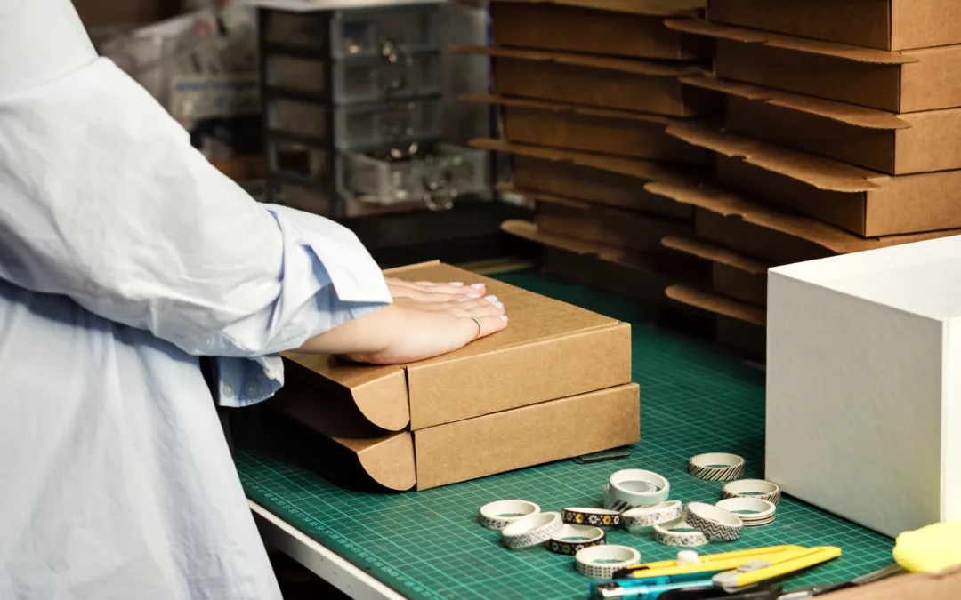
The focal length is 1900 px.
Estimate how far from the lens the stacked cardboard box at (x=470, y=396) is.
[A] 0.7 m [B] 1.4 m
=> B
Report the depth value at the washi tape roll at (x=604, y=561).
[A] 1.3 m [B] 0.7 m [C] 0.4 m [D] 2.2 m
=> A
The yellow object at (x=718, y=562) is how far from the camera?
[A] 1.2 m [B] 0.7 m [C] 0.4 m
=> A
